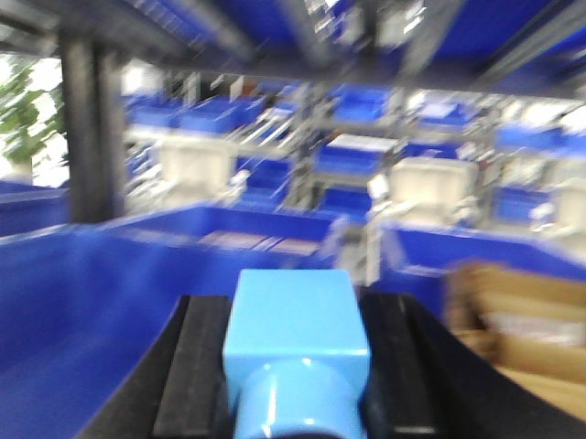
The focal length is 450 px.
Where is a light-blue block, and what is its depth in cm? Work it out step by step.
Position in the image: (298, 351)
Opposite edges: (223, 354), (369, 354)
Size in pixels = 369 - 223 = 146 px
Physical size: about 2.8 cm
Depth = focal length * physical size / size in pixels = 450 * 2.8 / 146 = 8.6 cm
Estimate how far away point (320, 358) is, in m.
0.09
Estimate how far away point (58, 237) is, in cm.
61.0
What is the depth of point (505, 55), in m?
0.75
